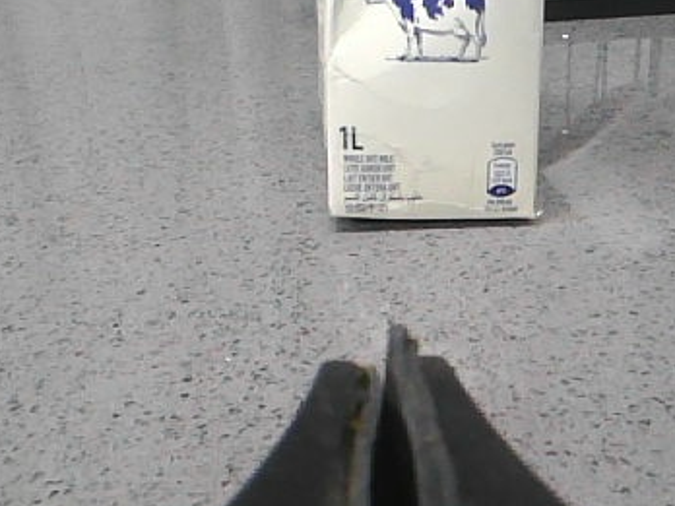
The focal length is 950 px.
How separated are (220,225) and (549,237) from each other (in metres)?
0.12

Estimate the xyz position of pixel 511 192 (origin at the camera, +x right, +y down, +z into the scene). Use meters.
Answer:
(0.061, -0.021, 0.330)

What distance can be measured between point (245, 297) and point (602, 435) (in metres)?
0.12

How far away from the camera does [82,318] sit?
302mm

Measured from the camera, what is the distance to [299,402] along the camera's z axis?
27.1cm

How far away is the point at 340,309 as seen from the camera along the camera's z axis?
29.5 centimetres

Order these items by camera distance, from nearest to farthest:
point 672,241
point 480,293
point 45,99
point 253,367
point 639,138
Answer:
point 253,367 < point 480,293 < point 672,241 < point 639,138 < point 45,99

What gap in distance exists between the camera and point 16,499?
0.23 m

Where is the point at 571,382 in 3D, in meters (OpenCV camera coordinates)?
(0.062, 0.035, 0.254)

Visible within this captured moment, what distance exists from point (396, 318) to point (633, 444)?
0.08 meters

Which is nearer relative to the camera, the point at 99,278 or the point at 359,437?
the point at 359,437

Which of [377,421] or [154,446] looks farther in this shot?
[154,446]

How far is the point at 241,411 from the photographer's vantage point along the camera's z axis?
0.25 meters

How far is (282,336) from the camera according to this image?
0.28m

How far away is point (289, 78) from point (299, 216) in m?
0.17

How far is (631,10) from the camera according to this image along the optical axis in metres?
0.58

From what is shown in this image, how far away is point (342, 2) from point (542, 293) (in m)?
0.11

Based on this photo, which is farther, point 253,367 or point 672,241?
point 672,241

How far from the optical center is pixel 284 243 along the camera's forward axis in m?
0.34

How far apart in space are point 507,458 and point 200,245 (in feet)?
0.85

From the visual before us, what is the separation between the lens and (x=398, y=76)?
1.022 feet

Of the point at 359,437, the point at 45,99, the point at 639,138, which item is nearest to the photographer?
the point at 359,437

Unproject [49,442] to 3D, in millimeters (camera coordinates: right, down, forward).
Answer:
(-73, 48, 249)
